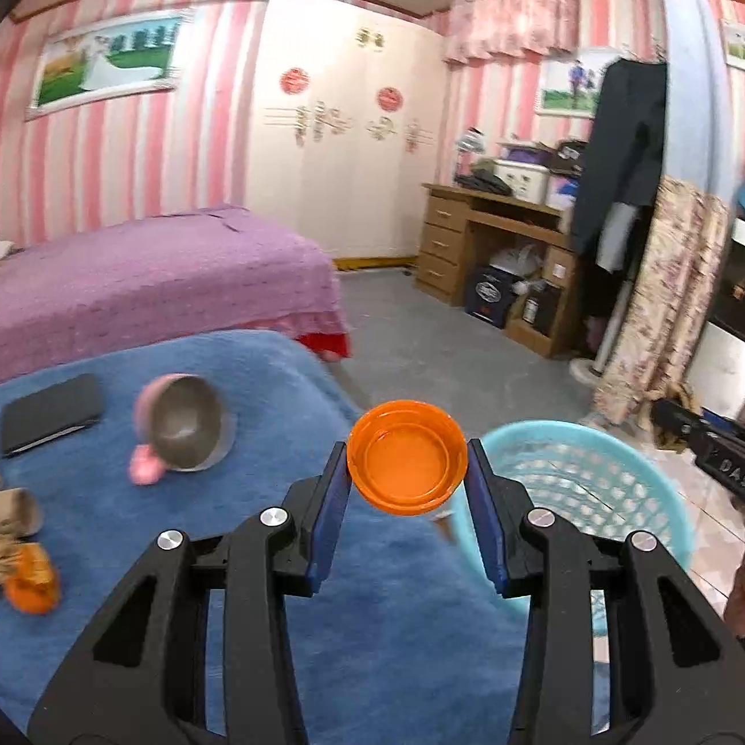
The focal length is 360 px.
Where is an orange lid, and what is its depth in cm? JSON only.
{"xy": [406, 456], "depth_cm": 11.7}
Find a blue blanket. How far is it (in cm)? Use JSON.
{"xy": [129, 525], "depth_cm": 18.3}
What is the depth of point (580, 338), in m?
1.72
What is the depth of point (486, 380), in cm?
144.0
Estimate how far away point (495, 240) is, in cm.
201.5
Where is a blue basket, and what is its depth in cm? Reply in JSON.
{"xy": [607, 476], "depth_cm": 35.0}
